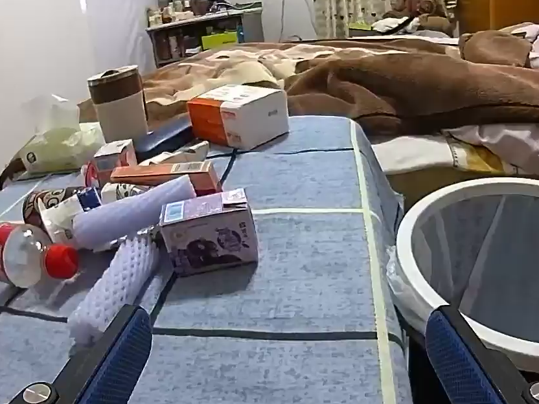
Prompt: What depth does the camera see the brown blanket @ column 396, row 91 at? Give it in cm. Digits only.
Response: 80.9

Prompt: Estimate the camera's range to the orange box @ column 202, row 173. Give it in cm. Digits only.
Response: 35.9

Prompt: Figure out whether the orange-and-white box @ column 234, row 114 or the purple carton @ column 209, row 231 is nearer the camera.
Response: purple carton

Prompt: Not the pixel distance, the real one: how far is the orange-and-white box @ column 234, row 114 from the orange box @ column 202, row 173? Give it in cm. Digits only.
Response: 18.9

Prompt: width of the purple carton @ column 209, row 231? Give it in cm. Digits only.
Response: 7.1

